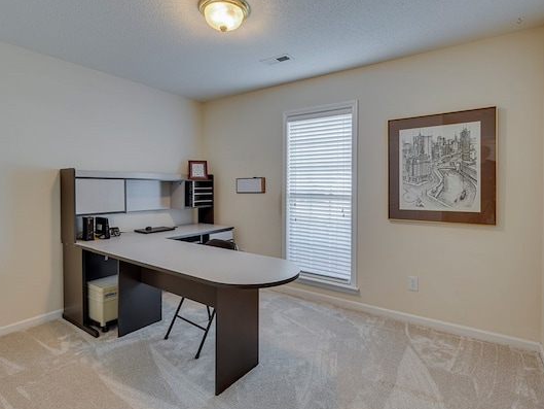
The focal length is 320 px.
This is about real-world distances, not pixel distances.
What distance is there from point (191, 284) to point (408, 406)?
62.7 inches

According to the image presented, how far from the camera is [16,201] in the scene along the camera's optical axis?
2.79 meters

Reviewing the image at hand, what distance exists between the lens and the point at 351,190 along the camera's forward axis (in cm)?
340

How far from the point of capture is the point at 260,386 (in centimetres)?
210

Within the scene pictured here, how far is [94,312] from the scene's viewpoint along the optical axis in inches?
112

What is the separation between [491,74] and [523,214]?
1.17 m

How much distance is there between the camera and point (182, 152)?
14.3 feet

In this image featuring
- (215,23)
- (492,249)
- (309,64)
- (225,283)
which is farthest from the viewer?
(309,64)

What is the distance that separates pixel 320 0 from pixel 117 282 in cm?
278

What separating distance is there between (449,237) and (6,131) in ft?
13.3

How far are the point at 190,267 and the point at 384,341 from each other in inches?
70.4

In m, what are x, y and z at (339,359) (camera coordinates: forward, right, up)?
(2.45, 0.51, -1.17)

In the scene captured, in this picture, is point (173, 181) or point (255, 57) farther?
point (173, 181)

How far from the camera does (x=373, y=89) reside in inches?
126

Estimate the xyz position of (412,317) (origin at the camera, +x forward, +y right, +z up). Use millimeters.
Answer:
(3092, 1346, -1082)

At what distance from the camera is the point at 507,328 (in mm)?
2680

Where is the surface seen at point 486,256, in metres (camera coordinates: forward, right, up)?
(2.74, 1.81, -0.43)

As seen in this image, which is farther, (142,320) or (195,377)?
(142,320)

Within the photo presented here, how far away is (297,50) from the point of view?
9.43 feet

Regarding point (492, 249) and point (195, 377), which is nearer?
point (195, 377)

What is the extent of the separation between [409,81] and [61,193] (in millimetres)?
3562

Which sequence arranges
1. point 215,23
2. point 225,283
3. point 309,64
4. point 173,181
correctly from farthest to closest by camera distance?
point 173,181 → point 309,64 → point 215,23 → point 225,283

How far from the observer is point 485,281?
9.04 ft
